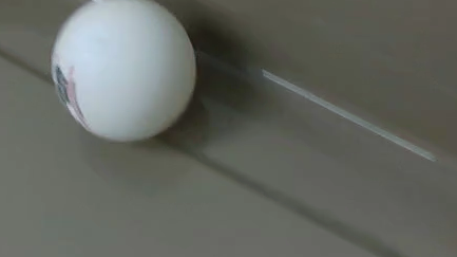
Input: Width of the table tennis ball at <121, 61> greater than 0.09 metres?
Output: Nope.
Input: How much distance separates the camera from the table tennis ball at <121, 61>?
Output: About 0.256 metres.
